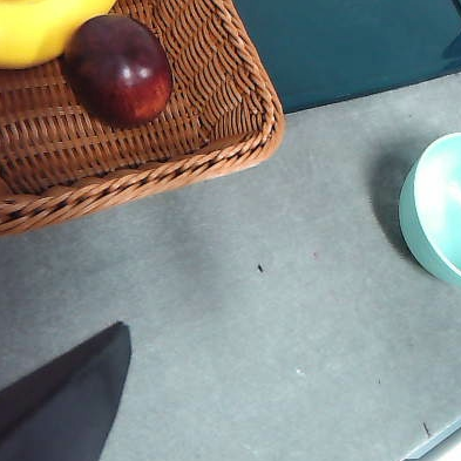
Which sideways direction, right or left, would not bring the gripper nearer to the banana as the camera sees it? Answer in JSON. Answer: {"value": "right"}
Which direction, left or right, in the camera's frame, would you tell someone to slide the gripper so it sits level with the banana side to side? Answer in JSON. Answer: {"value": "left"}
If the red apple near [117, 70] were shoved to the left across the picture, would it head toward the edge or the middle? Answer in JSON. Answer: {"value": "the edge"}
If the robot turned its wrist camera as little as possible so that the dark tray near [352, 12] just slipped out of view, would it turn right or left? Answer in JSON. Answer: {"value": "left"}
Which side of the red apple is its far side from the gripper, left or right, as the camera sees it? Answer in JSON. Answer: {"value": "left"}
